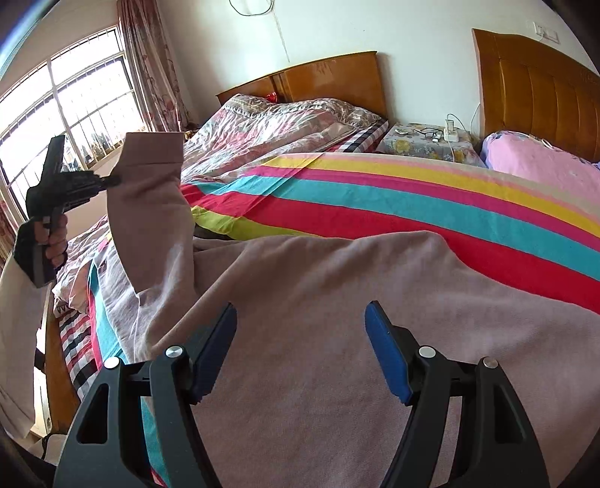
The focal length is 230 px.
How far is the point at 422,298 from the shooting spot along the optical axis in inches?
6.70

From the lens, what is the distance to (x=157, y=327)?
194 mm

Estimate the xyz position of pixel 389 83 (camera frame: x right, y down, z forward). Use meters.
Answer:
(0.542, -1.010, 1.085)

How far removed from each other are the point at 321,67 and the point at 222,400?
5.507 ft

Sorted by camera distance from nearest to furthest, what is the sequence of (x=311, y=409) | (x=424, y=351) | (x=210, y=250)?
1. (x=424, y=351)
2. (x=311, y=409)
3. (x=210, y=250)

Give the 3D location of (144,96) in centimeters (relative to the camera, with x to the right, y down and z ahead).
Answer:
(-147.9, -141.7, 143.6)

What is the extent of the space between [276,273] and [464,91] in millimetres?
1457

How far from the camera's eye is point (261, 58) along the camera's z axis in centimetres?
134.1

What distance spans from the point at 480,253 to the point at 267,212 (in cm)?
29.8

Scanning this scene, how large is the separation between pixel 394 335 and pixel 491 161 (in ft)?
3.46

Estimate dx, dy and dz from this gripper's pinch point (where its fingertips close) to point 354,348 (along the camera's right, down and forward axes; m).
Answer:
(0.038, 0.039, 0.031)

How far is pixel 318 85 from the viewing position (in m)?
1.29

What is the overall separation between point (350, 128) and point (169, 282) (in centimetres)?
120.9

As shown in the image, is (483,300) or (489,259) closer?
(483,300)

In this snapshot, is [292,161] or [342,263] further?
[292,161]

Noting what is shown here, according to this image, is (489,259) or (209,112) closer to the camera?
(489,259)

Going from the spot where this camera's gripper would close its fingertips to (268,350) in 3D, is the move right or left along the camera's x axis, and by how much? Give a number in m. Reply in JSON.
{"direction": "left", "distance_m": 0.029}

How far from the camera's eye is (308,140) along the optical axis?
3.366ft

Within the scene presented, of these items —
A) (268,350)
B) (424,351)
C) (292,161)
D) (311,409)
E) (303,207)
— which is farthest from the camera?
(292,161)

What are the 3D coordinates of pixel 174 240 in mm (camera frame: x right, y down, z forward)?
(-165, -10, 270)

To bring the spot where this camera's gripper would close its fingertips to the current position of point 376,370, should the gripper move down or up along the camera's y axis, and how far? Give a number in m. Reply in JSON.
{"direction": "down", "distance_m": 0.051}

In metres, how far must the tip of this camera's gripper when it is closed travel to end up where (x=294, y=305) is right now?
0.08

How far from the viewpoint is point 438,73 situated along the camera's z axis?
85.8 cm

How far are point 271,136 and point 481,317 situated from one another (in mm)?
1362

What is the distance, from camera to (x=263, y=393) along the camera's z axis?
151mm

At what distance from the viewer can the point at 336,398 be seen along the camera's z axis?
5.35 inches

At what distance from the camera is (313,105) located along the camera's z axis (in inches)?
48.60
